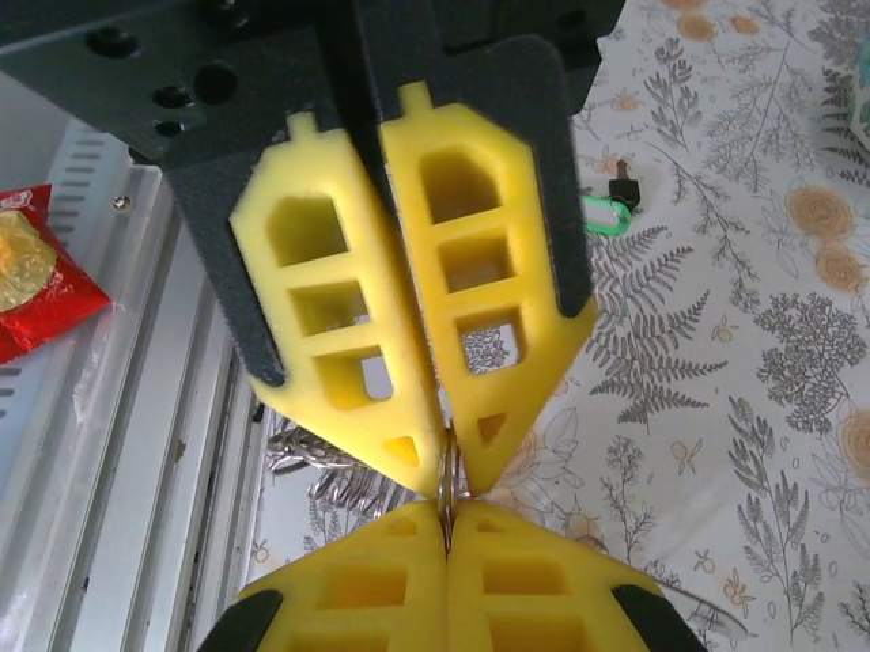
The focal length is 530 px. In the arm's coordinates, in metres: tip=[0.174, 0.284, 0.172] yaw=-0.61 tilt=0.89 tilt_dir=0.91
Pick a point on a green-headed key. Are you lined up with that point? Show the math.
Green-headed key: pixel (606, 215)
Going straight down, the gripper lands at: (423, 561)
Gap right in the picture ≈ 0.108 m
Gap up in the picture ≈ 0.185 m
Picture right, in the arm's axes = (cos(yaw), sin(yaw)) = (cos(-0.61), sin(-0.61)) = (0.820, -0.573)
Picture up, in the arm's axes = (-sin(yaw), cos(yaw)) = (0.573, 0.820)
Move = gap right × picture right + gap up × picture up = 0.108 × (0.820, -0.573) + 0.185 × (0.573, 0.820) = (0.195, 0.090) m
Goal = tip + move = (0.174, 0.284) + (0.195, 0.090) = (0.369, 0.374) m
Distance to move = √(0.195² + 0.090²) = 0.215 m
Lined up (within 0.02 m)? 0.215 ≥ 0.02, so no
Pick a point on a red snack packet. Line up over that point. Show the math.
Red snack packet: pixel (34, 279)
Going straight down, the gripper lands at: (423, 561)
Gap right in the picture ≈ -0.193 m
Gap up in the picture ≈ 0.130 m
Picture right, in the arm's axes = (cos(yaw), sin(yaw)) = (cos(-0.61), sin(-0.61)) = (0.820, -0.573)
Picture up, in the arm's axes = (-sin(yaw), cos(yaw)) = (0.573, 0.820)
Move = gap right × picture right + gap up × picture up = -0.193 × (0.820, -0.573) + 0.130 × (0.573, 0.820) = (-0.084, 0.217) m
Goal = tip + move = (0.174, 0.284) + (-0.084, 0.217) = (0.090, 0.501) m
Distance to move = √((-0.084)² + 0.217²) = 0.233 m
Lined up before the move (within 0.02 m)? 0.233 ≥ 0.02, so no
